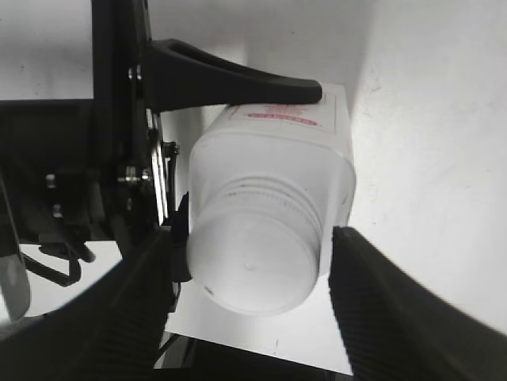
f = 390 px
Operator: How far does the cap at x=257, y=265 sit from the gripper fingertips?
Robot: Distance is 0.6 centimetres.
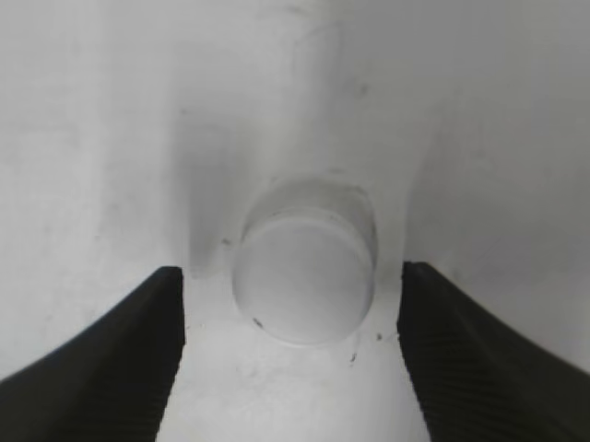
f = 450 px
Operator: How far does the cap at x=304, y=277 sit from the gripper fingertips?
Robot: Distance is 0.7 centimetres.
